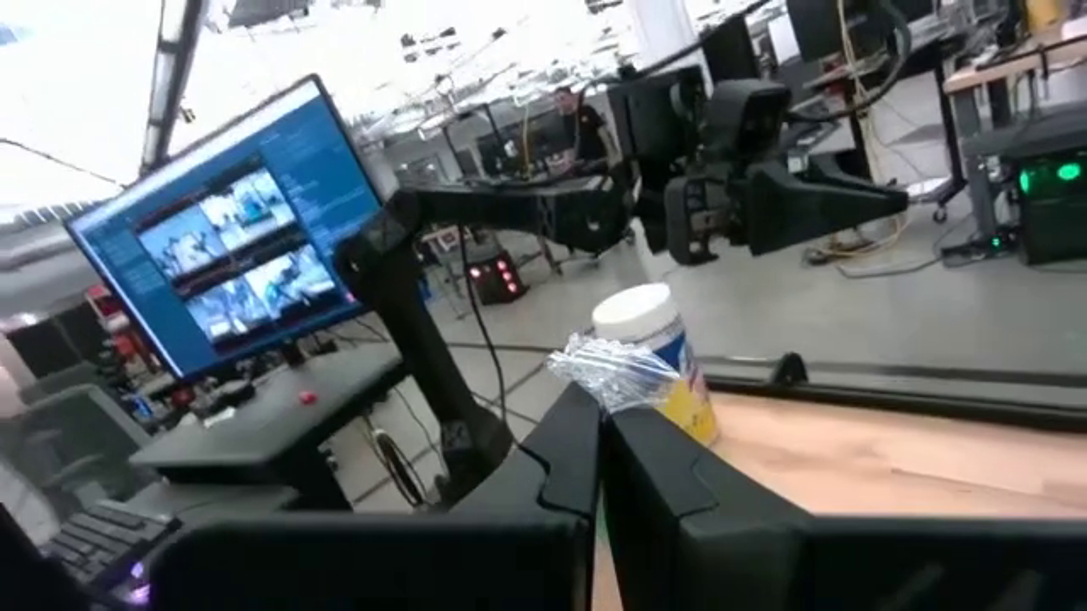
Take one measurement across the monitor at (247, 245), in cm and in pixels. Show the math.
Real size ≈ 41.4 cm
Opposite edges: (190, 149), (301, 335)
Size in pixels = √((301 − 190)² + (335 − 149)²) = 217 px
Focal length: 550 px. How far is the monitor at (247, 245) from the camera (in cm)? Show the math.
Depth = focal length × real size ÷ size in pixels = 550 × 41.4 ÷ 217 = 104.9 cm
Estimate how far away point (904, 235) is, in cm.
338.4
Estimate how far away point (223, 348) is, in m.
1.22
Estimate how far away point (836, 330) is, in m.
2.66
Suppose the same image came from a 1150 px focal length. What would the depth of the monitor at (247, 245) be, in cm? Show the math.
Depth = focal length × real size ÷ size in pixels = 1150 × 41.4 ÷ 217 = 219.4 cm
